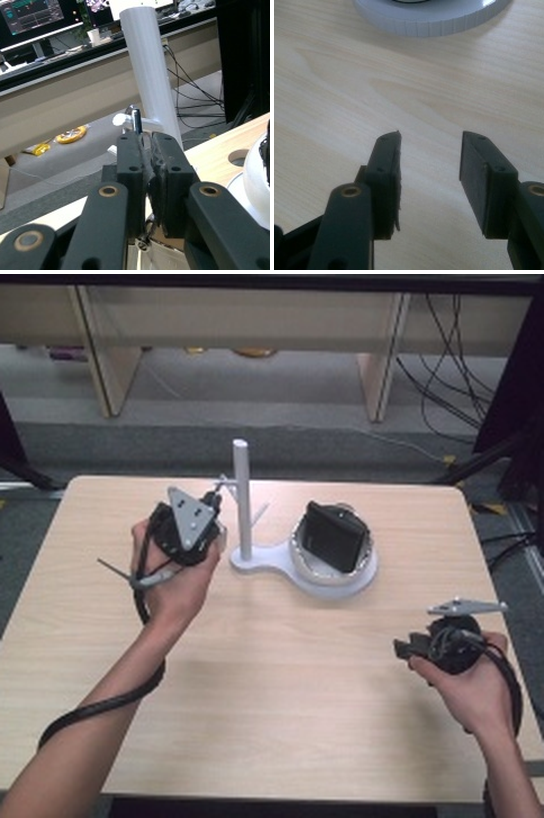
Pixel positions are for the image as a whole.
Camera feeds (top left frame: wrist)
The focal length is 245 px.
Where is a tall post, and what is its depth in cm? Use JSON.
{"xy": [147, 68], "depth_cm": 14.9}
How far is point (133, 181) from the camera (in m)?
0.08
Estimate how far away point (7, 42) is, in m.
1.57
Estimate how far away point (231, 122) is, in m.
1.39
